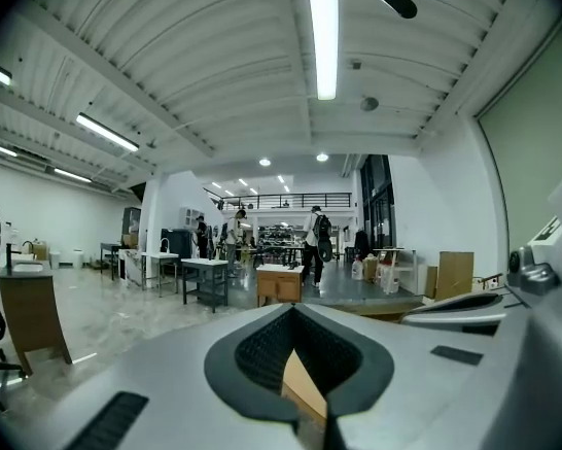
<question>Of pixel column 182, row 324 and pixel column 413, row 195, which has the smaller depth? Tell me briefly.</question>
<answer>Pixel column 182, row 324 is in front.</answer>
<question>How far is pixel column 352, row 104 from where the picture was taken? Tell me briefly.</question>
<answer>Around 1.60 m.</answer>
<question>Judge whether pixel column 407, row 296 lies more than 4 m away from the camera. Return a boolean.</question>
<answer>false</answer>
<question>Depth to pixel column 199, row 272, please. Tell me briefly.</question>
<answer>The camera is 2.70 m from pixel column 199, row 272.</answer>
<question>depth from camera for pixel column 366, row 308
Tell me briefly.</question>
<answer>I'd say 1.81 m.</answer>
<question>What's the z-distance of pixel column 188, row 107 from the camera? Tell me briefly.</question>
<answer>Approximately 1.71 m.</answer>
